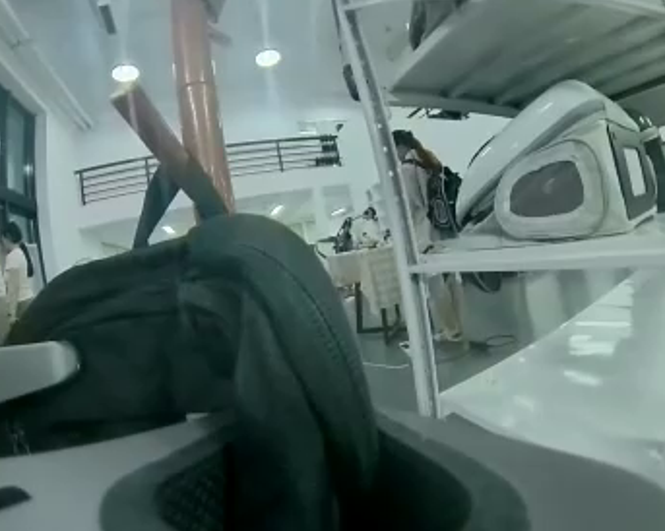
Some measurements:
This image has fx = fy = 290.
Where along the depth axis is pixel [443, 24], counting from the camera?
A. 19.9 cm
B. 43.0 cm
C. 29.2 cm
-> B.
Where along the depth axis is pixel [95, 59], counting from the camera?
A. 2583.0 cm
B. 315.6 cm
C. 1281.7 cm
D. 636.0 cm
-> B.
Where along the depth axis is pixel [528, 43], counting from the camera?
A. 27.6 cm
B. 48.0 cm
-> B.
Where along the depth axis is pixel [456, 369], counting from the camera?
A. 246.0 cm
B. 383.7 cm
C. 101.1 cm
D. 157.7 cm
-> D.
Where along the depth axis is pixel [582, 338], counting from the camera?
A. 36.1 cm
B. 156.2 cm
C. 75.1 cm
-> C.
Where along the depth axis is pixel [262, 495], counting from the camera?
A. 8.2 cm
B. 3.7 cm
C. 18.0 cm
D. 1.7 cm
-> A.
